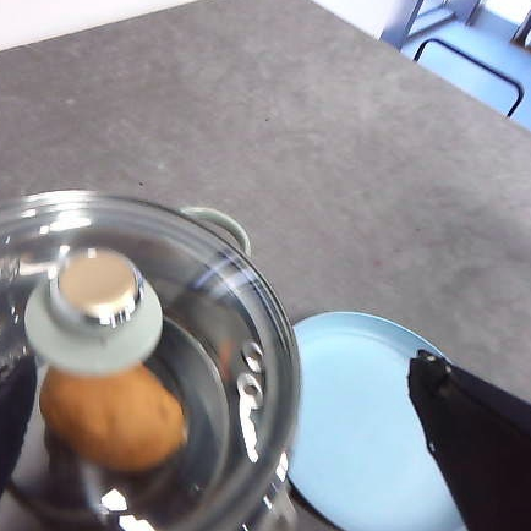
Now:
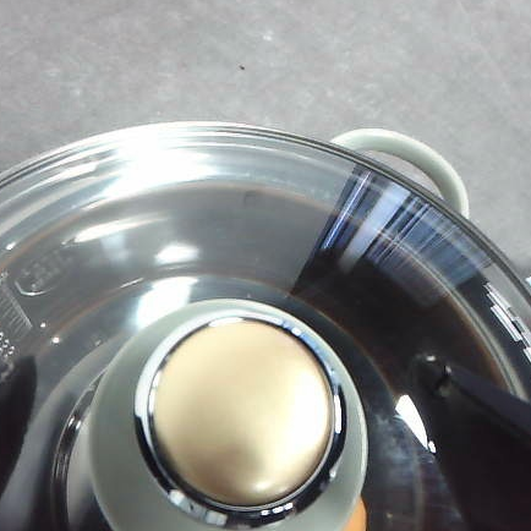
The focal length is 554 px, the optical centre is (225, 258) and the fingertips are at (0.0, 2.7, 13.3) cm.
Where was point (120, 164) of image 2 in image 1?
[52, 213]
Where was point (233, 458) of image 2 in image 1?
[89, 296]
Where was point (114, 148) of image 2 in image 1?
[49, 204]
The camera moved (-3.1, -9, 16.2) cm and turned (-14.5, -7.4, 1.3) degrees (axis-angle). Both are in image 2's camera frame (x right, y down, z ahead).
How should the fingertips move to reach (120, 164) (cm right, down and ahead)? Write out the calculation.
In image 1: (52, 213)
Lens distortion: small
Corrected for the turn = (52, 213) rotated by (14.5, 7.4, -1.3) degrees = (119, 73)
Shift in y = 73 - 164 = -91 px
Pixels from centre = 73 - 258 = -185 px
Depth = (focal length · move down - pixels from centre · move ahead) / shift = (554 · (-9) - (-185) · 16.2) / (-91) = (-4986 - (-2997)) / (-91) = -1989 / (-91) = 21.9 cm
Right of the camera = (x - centre x) · depth / focal length = (120 - 225) · 21.9 / 554 = -4.2 cm
Down from the camera = (y - centre y) · depth / focal length = (164 - 258) · 21.9 / 554 = -3.7 cm
From the fingertips = (right, down, depth) - fingertips = (-4.2, -3.7, 21.9) - (0.0, 2.7, 13.3) = (-4.2, -6.4, 8.6) cm
Between the fingers? no
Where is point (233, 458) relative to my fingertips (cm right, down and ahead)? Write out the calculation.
In image 1: (89, 296)
Lens distortion: small
Corrected for the turn = (89, 296) rotated by (14.5, 7.4, -1.3) degrees = (161, 157)
Shift in y = 157 - 458 = -301 px
Pixels from centre = 157 - 258 = -101 px
Depth = (focal length · move down - pixels from centre · move ahead) / shift = (554 · (-9) - (-101) · 16.2) / (-301) = (-4986 - (-1636.2)) / (-301) = -3349.8 / (-301) = 11.1 cm
Right of the camera = (x - centre x) · depth / focal length = (233 - 225) · 11.1 / 554 = 0.2 cm
Down from the camera = (y - centre y) · depth / focal length = (458 - 258) · 11.1 / 554 = 4.0 cm
From the fingertips = (right, down, depth) - fingertips = (0.2, 4.0, 11.1) - (0.0, 2.7, 13.3) = (0.2, 1.3, -2.2) cm
Between the fingers? yes
